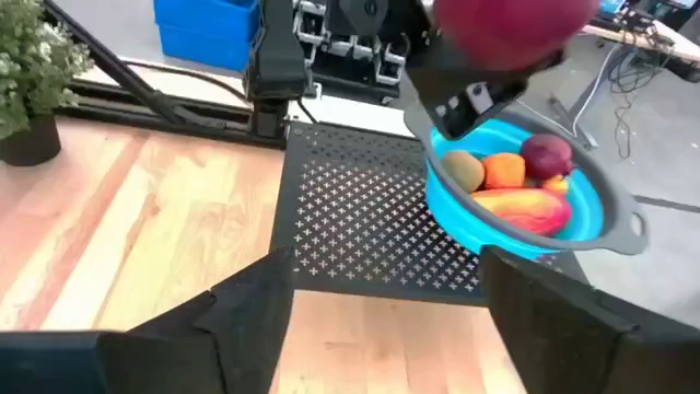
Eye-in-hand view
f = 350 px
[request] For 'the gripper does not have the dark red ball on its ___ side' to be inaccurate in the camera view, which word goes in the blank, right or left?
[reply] right
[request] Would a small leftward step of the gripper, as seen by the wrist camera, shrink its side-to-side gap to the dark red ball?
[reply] no
